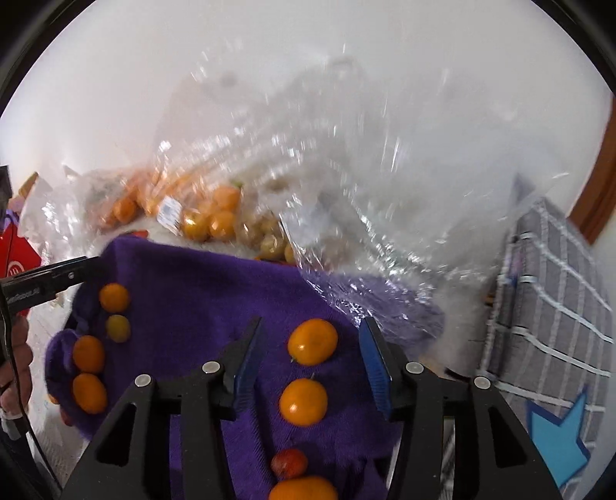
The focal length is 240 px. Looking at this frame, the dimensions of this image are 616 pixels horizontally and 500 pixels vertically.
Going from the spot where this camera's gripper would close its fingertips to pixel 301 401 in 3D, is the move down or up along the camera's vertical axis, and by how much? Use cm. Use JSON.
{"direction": "down", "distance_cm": 4.9}

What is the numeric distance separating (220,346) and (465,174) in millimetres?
217

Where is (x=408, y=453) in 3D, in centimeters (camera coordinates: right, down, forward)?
(2.3, 4.7, 4.0)

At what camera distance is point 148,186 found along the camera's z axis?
27.5cm

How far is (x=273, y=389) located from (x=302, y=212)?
143 millimetres

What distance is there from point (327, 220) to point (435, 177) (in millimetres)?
89

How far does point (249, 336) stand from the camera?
0.306ft

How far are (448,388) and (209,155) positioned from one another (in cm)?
30.3

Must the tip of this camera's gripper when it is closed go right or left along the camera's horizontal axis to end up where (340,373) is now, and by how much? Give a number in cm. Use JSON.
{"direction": "right", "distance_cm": 2.0}

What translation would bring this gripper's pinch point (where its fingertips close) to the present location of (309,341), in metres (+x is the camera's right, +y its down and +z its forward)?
(-0.003, 0.017, 0.024)

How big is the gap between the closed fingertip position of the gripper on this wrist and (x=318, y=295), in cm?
4.4

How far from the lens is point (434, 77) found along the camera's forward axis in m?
0.177

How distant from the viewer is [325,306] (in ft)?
0.565

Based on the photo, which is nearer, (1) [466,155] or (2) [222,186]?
(1) [466,155]

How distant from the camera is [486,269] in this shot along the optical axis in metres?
0.132

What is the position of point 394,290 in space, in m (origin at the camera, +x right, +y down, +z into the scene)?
(0.058, 0.020, 0.159)

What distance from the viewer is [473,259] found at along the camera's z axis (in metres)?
0.135

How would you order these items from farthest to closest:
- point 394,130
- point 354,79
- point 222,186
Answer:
point 222,186 > point 354,79 > point 394,130

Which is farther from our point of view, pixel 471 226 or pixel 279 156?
pixel 279 156

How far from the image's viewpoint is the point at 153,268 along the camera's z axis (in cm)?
20.8

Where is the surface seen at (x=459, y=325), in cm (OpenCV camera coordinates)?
(13.4, 5.8, 18.0)

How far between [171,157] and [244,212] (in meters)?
0.142

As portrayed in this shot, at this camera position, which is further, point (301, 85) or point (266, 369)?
point (301, 85)

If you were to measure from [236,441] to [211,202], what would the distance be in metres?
0.234

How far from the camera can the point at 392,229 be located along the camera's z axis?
0.168 m

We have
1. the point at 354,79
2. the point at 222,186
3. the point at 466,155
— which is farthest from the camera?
the point at 222,186

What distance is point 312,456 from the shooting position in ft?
0.397
